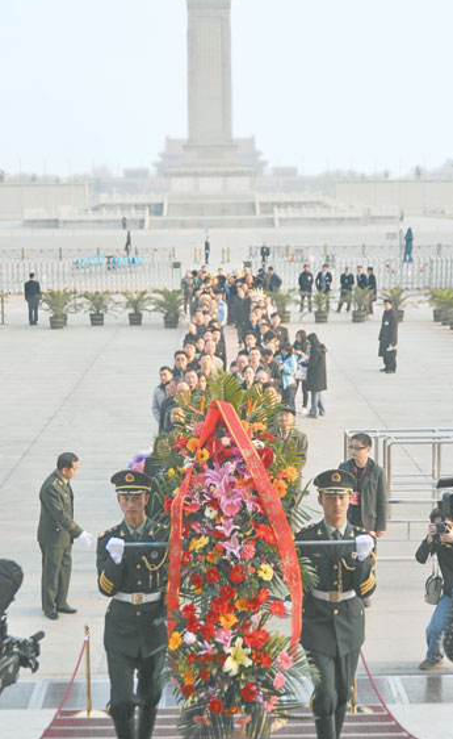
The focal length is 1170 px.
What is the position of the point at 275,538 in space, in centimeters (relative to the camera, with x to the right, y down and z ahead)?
(25, 88, 609)

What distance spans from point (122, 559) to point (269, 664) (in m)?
1.05

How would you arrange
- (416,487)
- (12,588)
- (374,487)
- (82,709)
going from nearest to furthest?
(12,588) < (82,709) < (374,487) < (416,487)

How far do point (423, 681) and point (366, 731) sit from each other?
1511 mm

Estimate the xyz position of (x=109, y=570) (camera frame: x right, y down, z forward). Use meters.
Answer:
(-0.64, 1.10, 6.39)

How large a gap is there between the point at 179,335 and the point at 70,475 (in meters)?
20.0

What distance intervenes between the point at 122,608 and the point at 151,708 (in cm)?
56

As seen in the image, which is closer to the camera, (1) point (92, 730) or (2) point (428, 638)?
(1) point (92, 730)

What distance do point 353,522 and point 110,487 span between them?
506 cm

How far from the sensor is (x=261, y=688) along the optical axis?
596 centimetres

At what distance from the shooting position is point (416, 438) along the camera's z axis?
11.8 meters

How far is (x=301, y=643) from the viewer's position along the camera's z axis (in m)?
6.43

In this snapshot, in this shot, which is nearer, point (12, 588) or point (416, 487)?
point (12, 588)

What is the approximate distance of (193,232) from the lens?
69.3 meters

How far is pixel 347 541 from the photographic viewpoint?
6581mm

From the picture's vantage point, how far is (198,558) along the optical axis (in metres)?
6.08

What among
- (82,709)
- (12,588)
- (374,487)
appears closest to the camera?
(12,588)

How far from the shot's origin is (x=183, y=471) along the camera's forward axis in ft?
21.1

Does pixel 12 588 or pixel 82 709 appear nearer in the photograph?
pixel 12 588

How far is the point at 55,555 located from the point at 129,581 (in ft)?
11.3

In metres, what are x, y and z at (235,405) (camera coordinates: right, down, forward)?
(0.05, 0.20, 6.49)

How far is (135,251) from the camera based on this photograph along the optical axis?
51.5 m

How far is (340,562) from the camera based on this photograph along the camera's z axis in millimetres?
6541
